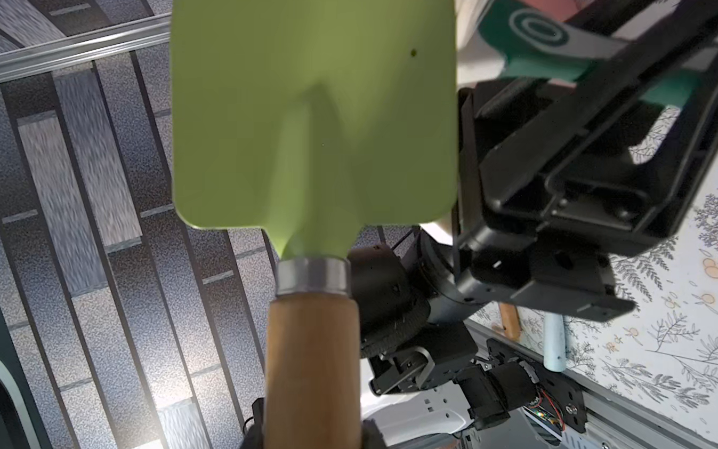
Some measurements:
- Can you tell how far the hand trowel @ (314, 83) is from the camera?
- 8.4 cm
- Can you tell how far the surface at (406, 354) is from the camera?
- 27.4 cm
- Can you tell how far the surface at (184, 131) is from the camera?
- 8.2 cm
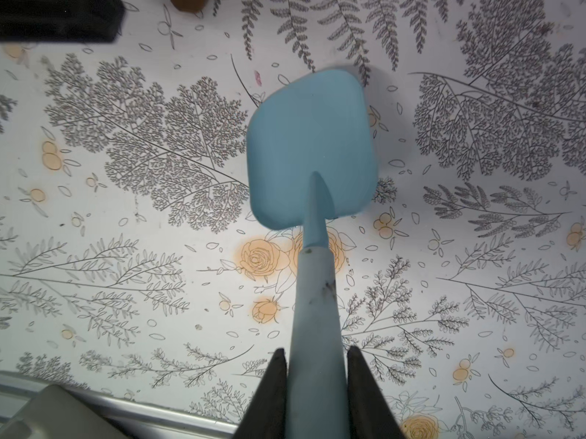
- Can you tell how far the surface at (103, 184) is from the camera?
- 17.3 cm
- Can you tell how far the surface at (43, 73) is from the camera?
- 16.1 cm
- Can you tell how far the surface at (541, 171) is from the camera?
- 15.7 cm
